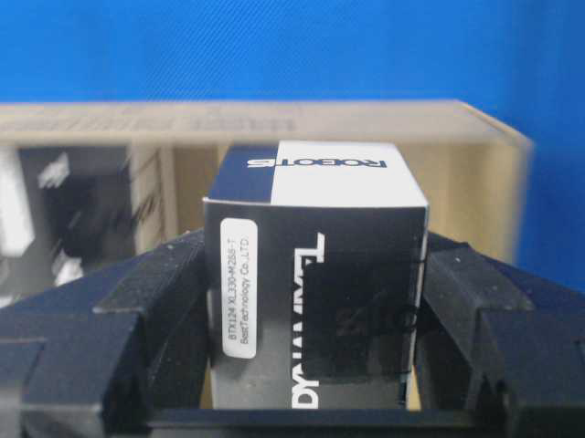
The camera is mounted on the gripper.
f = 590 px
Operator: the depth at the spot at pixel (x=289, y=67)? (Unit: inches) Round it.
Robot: 10 inches.
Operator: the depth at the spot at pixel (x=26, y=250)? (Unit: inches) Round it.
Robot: 9 inches.
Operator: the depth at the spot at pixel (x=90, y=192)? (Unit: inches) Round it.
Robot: 8 inches.
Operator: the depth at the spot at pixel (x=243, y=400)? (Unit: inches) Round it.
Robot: 5 inches.
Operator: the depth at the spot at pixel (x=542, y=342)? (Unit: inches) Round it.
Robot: 3 inches.
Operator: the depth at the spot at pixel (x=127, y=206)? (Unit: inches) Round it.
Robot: 8 inches.
